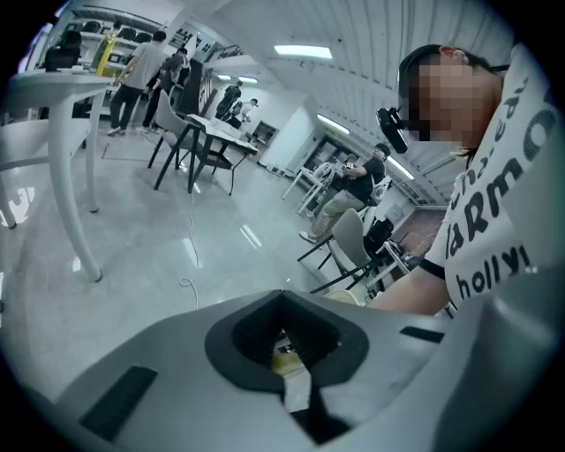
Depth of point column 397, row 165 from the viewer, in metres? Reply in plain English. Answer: The distance from the camera to point column 397, row 165 is 2.73 m.
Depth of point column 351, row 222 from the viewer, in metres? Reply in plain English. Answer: The distance from the camera to point column 351, row 222 is 0.95 m.
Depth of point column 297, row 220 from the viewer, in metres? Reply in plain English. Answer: The distance from the camera to point column 297, row 220 is 2.50 m.
